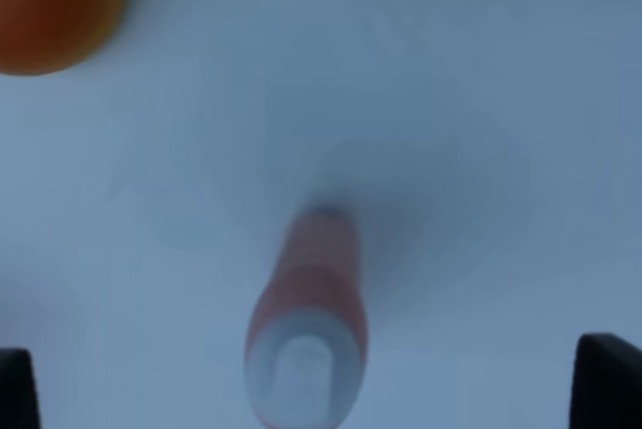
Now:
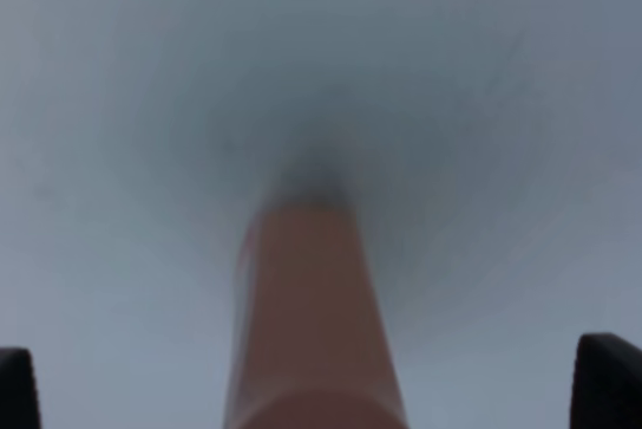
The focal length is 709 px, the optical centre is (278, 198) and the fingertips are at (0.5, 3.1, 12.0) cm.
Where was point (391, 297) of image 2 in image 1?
[377, 287]
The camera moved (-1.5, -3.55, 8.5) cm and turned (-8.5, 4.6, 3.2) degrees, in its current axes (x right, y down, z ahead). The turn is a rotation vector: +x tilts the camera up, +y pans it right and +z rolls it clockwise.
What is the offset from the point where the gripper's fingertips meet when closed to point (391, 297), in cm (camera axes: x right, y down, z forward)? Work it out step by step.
Same point in image 1: (377, 287)
Lens distortion: small
Corrected for the turn = (377, 287) rotated by (8.5, -4.6, -3.2) degrees = (321, 177)
Parallax in y = 177 - 297 = -120 px
Pixels from centre = 177 - 198 = -21 px
Depth = (focal length * move down - pixels from centre * move ahead) / parallax = (709 * (-3.55) - (-21) * 8.5) / (-120) = (-2516.95 - (-178.5)) / (-120) = -2338.45 / (-120) = 19.5 cm
Right of the camera = (x - centre x) * depth / focal length = (391 - 278) * 19.5 / 709 = 3.1 cm
Down from the camera = (y - centre y) * depth / focal length = (297 - 198) * 19.5 / 709 = 2.7 cm
From the fingertips = (right, down, depth) - fingertips = (3.1, 2.7, 19.5) - (0.5, 3.1, 12.0) = (2.6, -0.4, 7.5) cm
Would closing now pinch that exact spot? no
